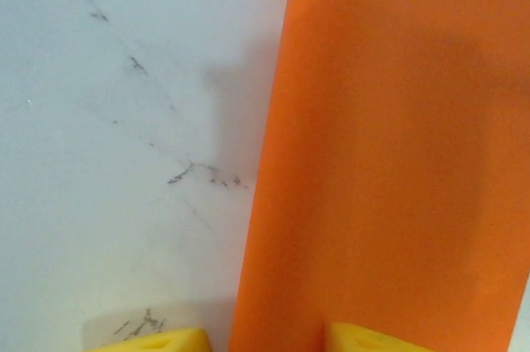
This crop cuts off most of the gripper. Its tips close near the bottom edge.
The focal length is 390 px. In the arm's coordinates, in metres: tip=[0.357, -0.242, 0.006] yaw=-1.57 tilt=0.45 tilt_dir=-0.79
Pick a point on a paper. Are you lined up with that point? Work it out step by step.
Paper: at (398, 165)
Going straight down, the gripper lands at: (262, 341)
Gap right in the picture ≈ 0.032 m
Gap up in the picture ≈ 0.043 m
Picture right, in the arm's axes = (cos(yaw), sin(yaw)) = (cos(-1.57), sin(-1.57)) = (0.001, -1.000)
Picture up, in the arm's axes = (-sin(yaw), cos(yaw)) = (1.000, 0.001)
Move = gap right * picture right + gap up * picture up = 0.032 * (0.001, -1.000) + 0.043 * (1.000, 0.001) = (0.043, -0.032) m
Goal = tip + move = (0.357, -0.242) + (0.043, -0.032) = (0.400, -0.274) m
Distance to move = sqrt(0.043^2 + (-0.032)^2) = 0.054 m
Lined up (within 0.02 m)? 0.054 >= 0.02, so no
